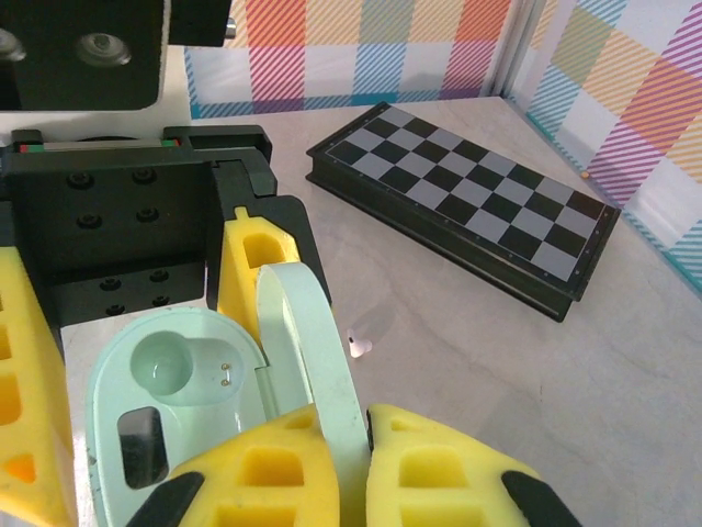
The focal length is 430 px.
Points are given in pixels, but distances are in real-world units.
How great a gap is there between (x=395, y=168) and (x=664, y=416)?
0.380 meters

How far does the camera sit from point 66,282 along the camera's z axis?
13.4 centimetres

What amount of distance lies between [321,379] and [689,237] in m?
0.639

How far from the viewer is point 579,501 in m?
0.345

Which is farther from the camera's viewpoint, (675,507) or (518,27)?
(518,27)

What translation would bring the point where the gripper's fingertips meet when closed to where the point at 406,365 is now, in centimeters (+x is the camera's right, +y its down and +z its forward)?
(5.6, 6.0, 31.8)

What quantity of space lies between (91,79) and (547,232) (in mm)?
491

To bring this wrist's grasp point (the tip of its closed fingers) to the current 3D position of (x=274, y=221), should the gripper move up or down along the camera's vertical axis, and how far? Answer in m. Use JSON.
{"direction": "up", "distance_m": 0.048}

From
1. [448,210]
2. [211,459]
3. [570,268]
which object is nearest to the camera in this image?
[211,459]

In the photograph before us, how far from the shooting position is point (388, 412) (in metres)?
0.084

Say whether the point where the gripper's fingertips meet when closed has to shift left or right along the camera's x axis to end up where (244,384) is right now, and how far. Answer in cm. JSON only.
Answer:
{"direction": "left", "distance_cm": 2.6}

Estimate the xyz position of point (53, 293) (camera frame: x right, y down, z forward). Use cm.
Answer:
(-9.2, 0.9, 13.4)

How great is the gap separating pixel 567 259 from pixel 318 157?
1.025 feet

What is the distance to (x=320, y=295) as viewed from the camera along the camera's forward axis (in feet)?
0.258

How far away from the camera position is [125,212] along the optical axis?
12.9 centimetres

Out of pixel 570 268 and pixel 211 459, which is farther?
pixel 570 268

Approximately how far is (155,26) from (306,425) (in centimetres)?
8.0

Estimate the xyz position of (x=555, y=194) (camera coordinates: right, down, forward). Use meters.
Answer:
(0.261, -0.087, 0.534)

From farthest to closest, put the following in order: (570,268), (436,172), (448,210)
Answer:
(436,172) > (448,210) > (570,268)

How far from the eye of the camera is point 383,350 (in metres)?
0.418

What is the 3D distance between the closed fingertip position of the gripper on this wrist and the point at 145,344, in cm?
5.0

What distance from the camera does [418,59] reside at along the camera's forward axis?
0.749 m

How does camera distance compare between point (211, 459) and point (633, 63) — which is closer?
point (211, 459)

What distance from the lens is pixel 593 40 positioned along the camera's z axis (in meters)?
0.626

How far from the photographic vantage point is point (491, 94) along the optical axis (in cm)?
82.7

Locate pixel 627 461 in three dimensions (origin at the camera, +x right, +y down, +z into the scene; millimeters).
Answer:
(244, 170, 369)

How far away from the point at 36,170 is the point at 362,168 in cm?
44.8
